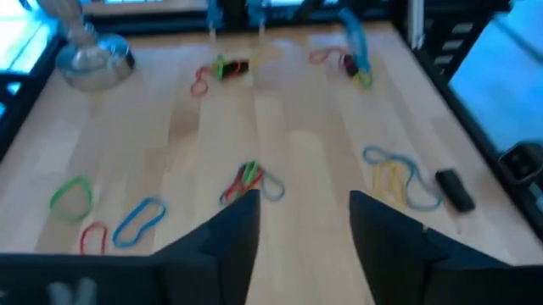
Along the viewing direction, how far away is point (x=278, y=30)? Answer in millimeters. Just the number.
611
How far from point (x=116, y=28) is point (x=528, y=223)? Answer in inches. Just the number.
31.6
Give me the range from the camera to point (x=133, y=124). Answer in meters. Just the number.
0.448
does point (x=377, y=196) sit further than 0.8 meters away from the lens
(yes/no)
no
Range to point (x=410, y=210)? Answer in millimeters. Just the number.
358
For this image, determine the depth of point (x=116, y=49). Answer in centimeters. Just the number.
51.2
